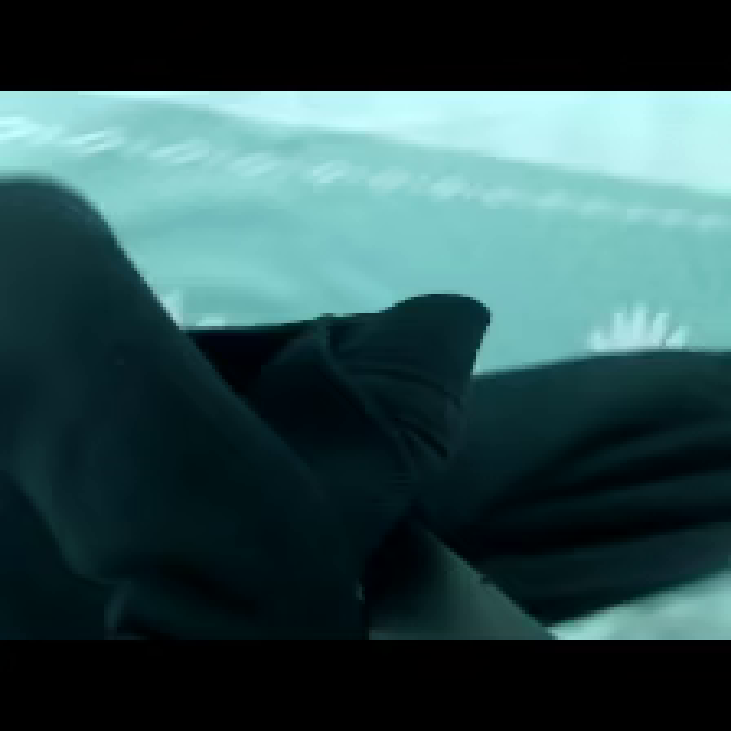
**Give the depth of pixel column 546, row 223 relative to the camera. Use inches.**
16.7

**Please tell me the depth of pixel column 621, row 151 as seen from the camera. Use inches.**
17.6

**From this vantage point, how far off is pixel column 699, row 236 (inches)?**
19.3

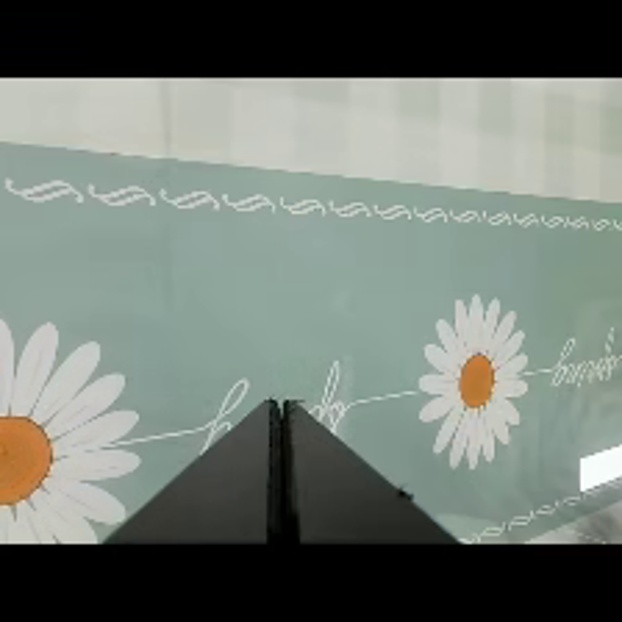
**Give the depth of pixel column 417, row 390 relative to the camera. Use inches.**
16.9

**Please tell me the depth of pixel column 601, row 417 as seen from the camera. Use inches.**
22.5

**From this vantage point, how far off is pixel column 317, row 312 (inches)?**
14.8

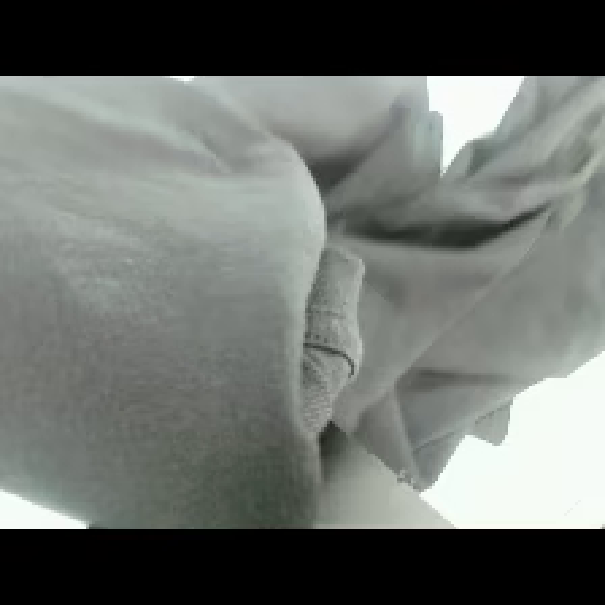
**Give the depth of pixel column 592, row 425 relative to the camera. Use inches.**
21.3

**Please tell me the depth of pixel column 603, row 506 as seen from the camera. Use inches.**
22.2

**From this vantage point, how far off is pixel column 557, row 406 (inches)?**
19.7

